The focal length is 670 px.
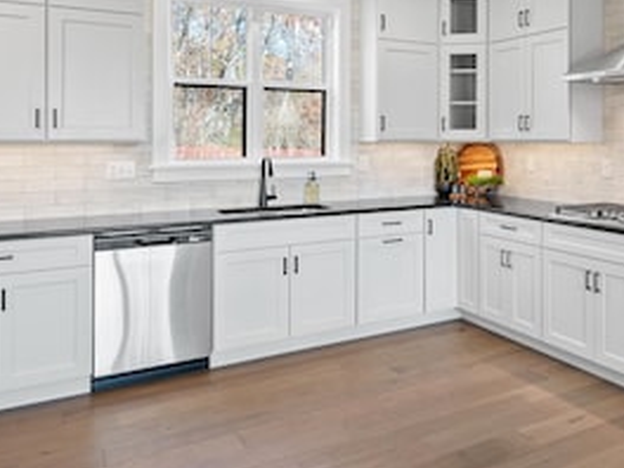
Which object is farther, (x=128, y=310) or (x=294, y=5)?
(x=294, y=5)

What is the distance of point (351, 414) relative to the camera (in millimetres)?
3604

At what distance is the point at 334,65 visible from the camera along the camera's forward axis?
519 cm

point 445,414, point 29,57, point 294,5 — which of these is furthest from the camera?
point 294,5

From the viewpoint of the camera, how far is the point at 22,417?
3972 mm

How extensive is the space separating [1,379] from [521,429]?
2628mm

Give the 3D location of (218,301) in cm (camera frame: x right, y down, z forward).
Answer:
(-51, 38, 440)

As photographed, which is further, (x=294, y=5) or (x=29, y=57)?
(x=294, y=5)

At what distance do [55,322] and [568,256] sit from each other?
2829mm

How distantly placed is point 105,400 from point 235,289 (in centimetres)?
87

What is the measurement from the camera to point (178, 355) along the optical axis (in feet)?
14.3

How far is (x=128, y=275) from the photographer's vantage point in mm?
4188

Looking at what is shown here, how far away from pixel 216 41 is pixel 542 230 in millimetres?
2627

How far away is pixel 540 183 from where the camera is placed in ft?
16.4

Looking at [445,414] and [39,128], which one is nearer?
[445,414]

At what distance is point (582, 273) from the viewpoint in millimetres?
3739

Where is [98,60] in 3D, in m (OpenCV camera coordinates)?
(-1.21, -1.05, 4.29)

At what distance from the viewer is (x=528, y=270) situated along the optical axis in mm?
4228

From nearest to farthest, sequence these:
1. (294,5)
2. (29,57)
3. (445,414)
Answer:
(445,414)
(29,57)
(294,5)

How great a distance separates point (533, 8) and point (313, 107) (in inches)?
72.1

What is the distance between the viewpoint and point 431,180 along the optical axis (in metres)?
5.52

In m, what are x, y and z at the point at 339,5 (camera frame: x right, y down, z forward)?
(0.21, -1.75, 5.09)

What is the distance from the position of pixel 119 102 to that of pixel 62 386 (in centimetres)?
161
